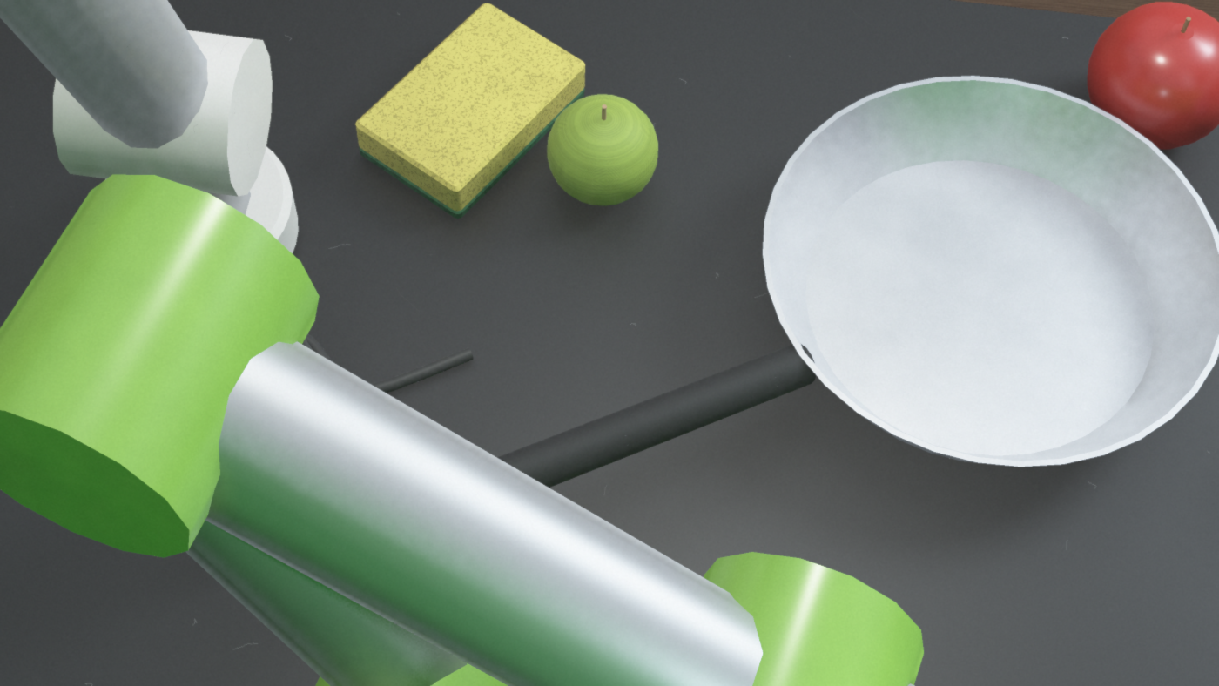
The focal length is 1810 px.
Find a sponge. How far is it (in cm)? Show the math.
Position in the image: (470, 110)
Edges: (398, 179), (541, 37)
Apparent span = √((541 - 398)² + (179 - 37)²) = 202 px
True span ≈ 11.7 cm
Depth = focal length · true span / apparent span = 1810 · 11.7 / 202 = 104.8 cm
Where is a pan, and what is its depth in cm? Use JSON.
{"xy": [965, 284], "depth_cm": 97.3}
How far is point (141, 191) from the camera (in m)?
0.538
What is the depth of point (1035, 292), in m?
0.972
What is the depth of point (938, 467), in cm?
92.1
